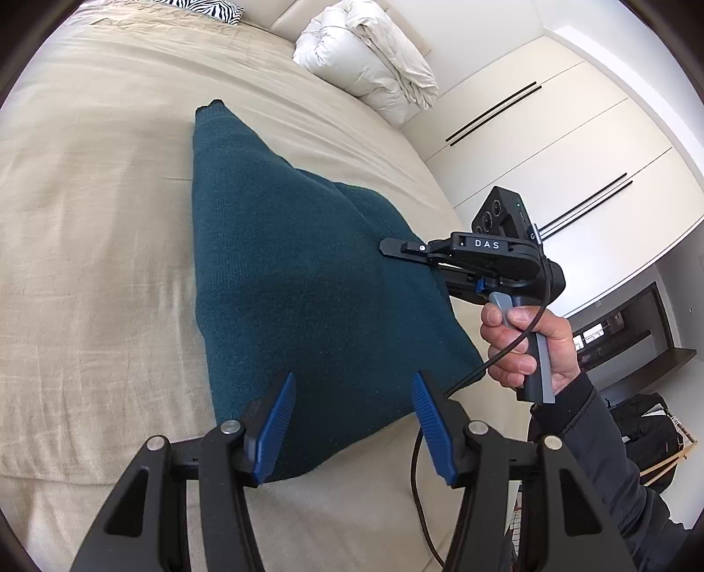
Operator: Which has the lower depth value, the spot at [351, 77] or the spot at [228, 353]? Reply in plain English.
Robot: The spot at [228, 353] sits closer.
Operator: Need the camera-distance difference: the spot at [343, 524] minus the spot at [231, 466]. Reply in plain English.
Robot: That's about 0.09 m.
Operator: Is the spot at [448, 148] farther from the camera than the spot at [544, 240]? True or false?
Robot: True
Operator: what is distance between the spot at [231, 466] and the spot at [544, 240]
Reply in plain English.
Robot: About 1.67 m.
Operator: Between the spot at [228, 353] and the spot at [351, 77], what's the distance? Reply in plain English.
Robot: It's about 1.05 m.
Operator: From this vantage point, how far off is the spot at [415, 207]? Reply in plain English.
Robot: Close to 0.56 m.
